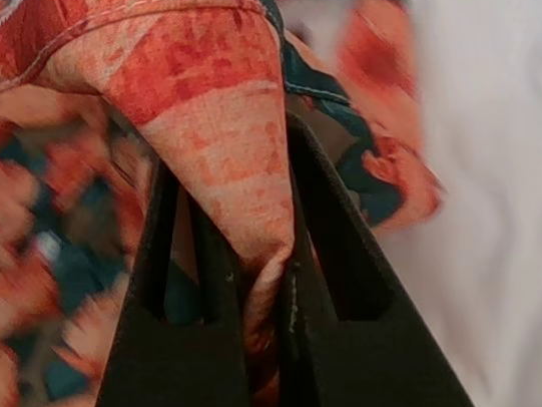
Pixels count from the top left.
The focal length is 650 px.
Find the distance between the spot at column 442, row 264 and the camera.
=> 33 cm
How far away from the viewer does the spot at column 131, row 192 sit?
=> 37 cm
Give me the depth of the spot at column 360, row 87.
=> 34 cm
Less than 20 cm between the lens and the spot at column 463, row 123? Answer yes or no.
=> No
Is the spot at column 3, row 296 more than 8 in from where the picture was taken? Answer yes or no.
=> Yes
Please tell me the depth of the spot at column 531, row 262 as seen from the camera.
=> 32 cm
